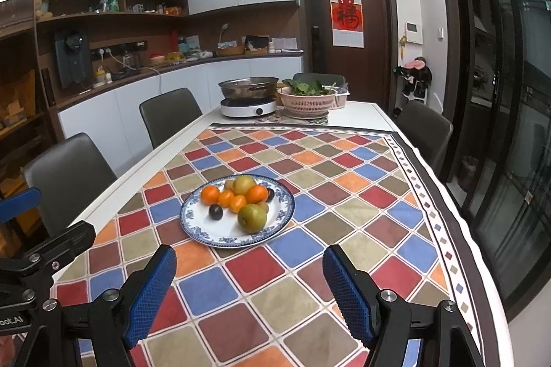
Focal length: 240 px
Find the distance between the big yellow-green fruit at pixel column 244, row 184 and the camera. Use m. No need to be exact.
0.45 meters

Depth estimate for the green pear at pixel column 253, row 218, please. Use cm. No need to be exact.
37 centimeters

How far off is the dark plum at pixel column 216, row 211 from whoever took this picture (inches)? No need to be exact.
17 inches

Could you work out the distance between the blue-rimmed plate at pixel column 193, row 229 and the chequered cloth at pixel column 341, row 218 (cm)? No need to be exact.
27 centimeters

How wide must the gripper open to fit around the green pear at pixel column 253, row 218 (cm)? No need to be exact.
5 centimeters

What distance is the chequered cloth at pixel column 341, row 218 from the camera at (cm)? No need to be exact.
41 centimeters

